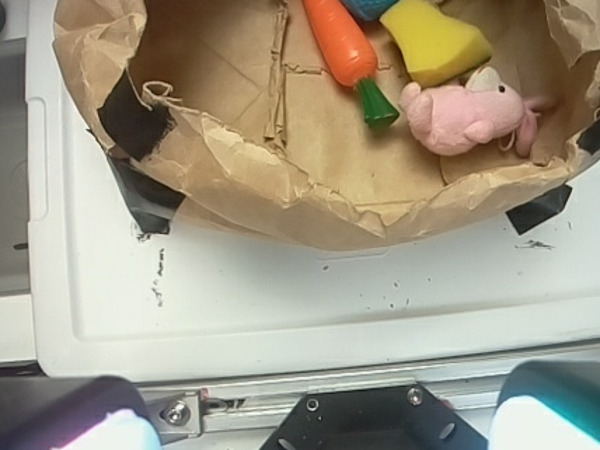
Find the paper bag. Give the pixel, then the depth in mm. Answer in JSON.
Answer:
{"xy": [233, 173], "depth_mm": 170}

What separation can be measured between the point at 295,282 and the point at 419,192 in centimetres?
9.2

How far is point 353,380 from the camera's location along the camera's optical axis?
0.262 meters

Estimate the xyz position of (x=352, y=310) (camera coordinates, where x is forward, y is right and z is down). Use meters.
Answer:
(0.269, 0.031, 0.050)

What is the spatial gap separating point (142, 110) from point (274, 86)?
0.128 meters

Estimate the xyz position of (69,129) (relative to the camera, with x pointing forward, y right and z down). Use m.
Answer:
(0.288, -0.144, -0.060)

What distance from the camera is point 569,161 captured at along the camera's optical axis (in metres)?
0.163

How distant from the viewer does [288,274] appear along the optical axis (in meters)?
0.273

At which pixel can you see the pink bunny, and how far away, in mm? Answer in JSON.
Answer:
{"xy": [464, 119], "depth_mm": 250}

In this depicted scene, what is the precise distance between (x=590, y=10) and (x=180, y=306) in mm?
255

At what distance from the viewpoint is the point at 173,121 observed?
17.2cm

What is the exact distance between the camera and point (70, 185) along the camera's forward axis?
11.17 inches

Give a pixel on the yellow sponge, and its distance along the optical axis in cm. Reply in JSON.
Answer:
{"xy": [438, 39], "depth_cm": 25.8}

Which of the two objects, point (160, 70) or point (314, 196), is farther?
point (160, 70)

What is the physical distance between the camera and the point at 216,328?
0.269 m

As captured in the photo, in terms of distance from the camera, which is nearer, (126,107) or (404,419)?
(126,107)

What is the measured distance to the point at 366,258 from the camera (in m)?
0.273

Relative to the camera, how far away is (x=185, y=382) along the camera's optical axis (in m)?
0.266

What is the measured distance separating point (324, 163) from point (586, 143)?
0.149 meters
